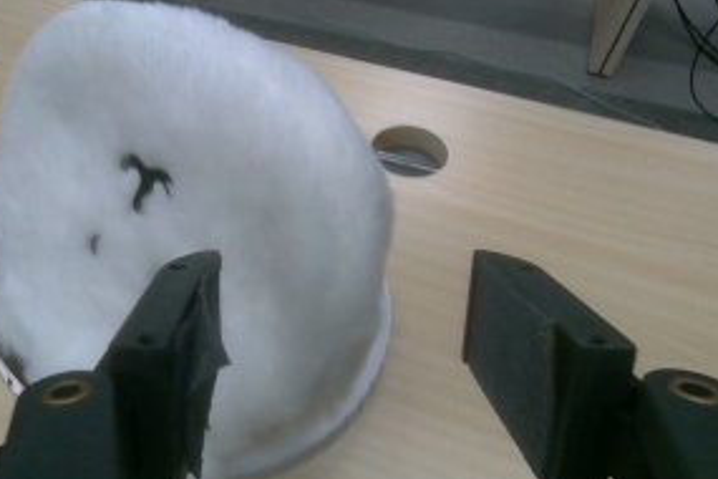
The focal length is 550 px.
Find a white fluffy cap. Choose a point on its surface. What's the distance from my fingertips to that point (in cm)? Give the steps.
Where the fingertips would meet: at (337, 286), depth: about 11.2 cm
White fluffy cap: at (175, 205), depth: about 15.4 cm
Forward = object depth - fingertip depth = 15.4 - 11.2 = 4.2 cm
Right of the fingertips: about -4.2 cm
Down from the fingertips: about -2.0 cm
Distance = sqrt(forward^2 + right^2 + down^2) = sqrt(4.2^2 + (-4.2)^2 + (-2.0)^2) = 6.3 cm
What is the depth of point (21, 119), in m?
0.179
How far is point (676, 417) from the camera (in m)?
0.062
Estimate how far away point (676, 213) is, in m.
0.318
